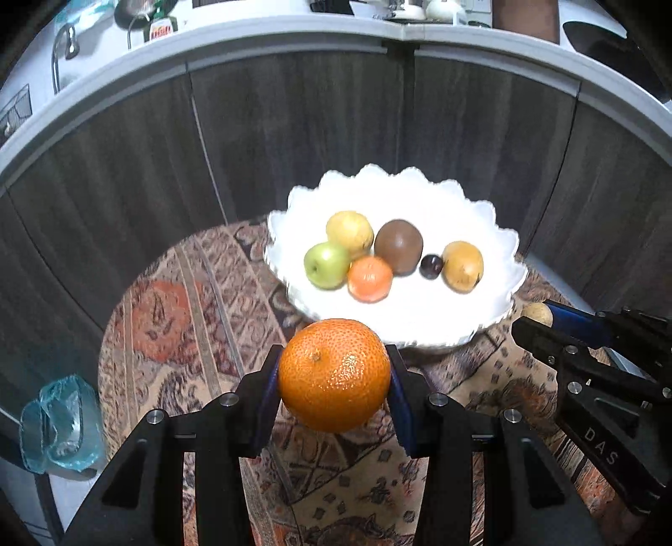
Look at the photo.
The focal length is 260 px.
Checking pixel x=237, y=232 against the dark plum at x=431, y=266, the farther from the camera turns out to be pixel x=237, y=232.
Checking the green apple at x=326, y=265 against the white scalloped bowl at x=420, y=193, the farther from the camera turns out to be the white scalloped bowl.
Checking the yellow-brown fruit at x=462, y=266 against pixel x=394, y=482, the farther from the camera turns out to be the yellow-brown fruit at x=462, y=266.
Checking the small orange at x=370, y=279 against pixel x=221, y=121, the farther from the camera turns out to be pixel x=221, y=121.
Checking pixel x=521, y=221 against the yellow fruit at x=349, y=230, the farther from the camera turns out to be pixel x=521, y=221.
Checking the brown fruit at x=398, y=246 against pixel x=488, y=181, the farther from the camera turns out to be pixel x=488, y=181.
